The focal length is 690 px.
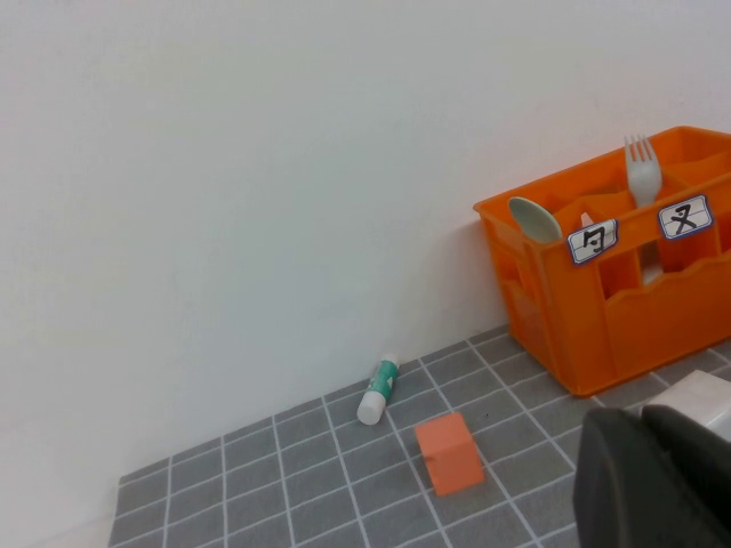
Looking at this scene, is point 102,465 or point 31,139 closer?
point 31,139

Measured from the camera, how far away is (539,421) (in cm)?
52.5

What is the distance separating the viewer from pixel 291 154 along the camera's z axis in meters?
0.577

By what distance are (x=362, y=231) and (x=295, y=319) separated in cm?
10.2

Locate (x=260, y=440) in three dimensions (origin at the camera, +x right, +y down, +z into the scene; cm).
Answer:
(-9.1, 14.3, 63.0)

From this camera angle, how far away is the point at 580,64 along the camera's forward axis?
596 mm

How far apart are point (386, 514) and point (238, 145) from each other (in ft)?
1.018

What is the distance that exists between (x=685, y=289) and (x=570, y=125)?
18.8cm

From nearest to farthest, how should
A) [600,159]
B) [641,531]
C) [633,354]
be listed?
1. [641,531]
2. [633,354]
3. [600,159]

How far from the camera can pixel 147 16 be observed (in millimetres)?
521

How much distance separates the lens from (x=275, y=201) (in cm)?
58.8

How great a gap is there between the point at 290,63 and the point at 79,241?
22.5cm

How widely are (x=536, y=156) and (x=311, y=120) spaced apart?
0.205 m

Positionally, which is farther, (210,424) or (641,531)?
(210,424)

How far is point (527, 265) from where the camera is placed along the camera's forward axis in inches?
20.37

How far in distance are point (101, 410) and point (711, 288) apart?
516mm

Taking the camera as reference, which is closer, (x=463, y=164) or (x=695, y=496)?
(x=695, y=496)

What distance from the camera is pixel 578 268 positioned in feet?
1.584

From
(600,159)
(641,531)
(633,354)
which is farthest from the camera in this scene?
(600,159)

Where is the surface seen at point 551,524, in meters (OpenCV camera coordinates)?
(0.118, 0.150, 0.432)

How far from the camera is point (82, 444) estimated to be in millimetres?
634

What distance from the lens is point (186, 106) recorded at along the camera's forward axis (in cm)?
54.8

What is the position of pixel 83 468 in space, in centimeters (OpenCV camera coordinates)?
(-25.6, 17.2, 64.4)
